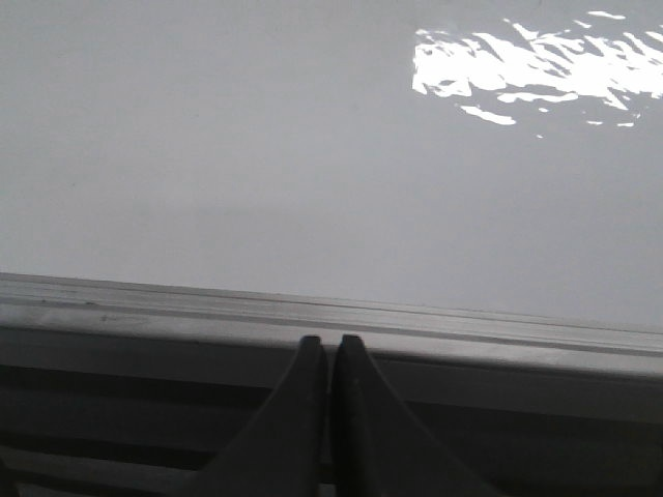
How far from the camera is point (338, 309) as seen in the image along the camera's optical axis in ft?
0.62

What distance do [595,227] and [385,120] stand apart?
0.09m

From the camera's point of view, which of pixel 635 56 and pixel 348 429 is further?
pixel 635 56

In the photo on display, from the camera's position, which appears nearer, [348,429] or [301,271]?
[348,429]

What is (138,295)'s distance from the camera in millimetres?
192

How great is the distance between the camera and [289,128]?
20.5 centimetres

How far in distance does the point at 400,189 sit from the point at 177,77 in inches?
4.01

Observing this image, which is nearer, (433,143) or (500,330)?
(500,330)

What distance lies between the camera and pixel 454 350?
0.572 feet

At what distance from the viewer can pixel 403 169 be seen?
202mm

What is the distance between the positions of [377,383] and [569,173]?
5.75 inches

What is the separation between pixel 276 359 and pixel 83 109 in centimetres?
12.9

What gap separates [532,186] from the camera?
0.653 feet

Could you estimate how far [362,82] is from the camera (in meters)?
0.21

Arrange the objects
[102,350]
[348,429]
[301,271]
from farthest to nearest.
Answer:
[301,271], [102,350], [348,429]

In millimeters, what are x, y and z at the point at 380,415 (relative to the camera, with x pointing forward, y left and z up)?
(80, -8, -29)

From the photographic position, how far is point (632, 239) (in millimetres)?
195

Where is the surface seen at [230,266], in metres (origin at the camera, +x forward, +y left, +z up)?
(0.198, 0.039, -0.015)

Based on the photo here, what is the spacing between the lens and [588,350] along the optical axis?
0.18 metres

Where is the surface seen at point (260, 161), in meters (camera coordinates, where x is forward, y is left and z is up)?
(0.204, 0.029, 0.027)

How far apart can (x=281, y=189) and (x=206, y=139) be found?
3.7 centimetres

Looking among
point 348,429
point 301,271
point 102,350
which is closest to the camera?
point 348,429

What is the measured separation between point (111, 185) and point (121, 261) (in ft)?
0.10
